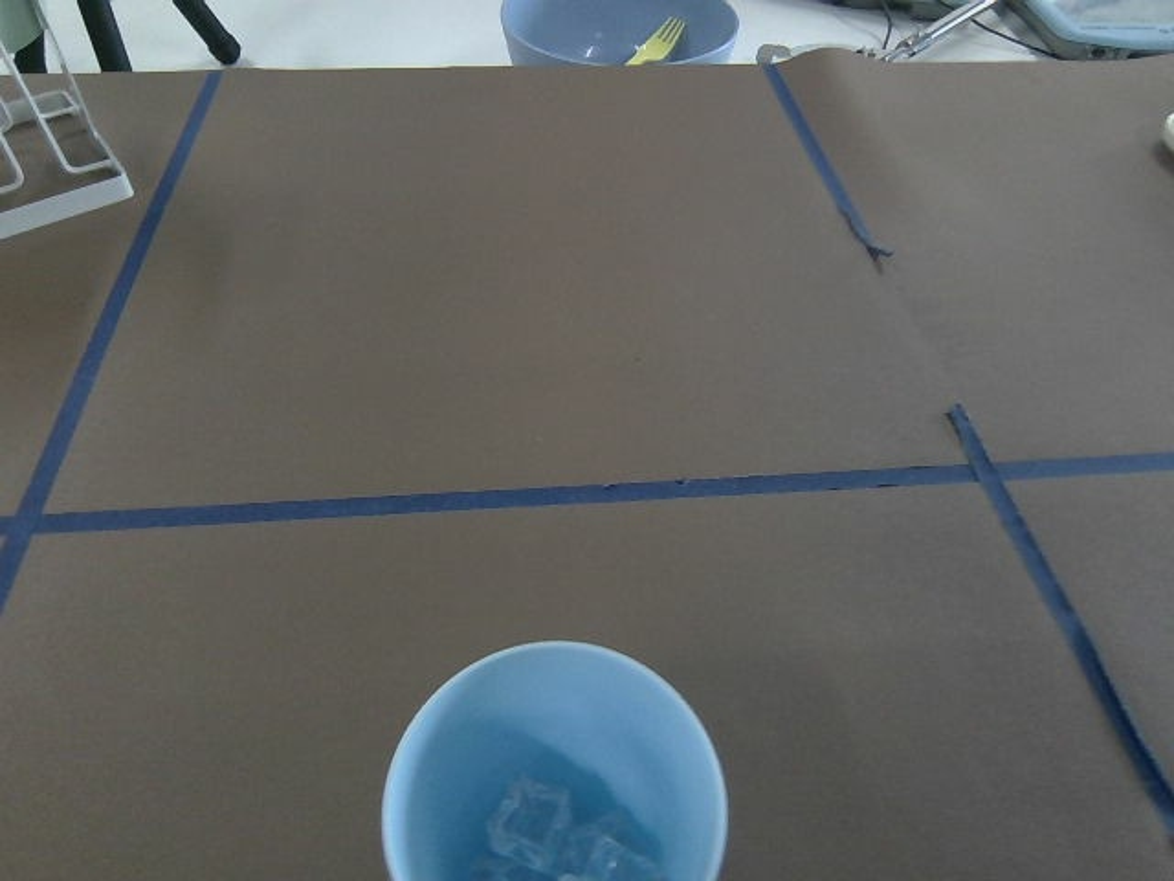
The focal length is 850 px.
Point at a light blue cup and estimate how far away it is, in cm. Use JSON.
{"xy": [553, 768], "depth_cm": 24.1}
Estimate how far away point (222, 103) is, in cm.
56.8
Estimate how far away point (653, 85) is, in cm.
60.5
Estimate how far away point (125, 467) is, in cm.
36.0
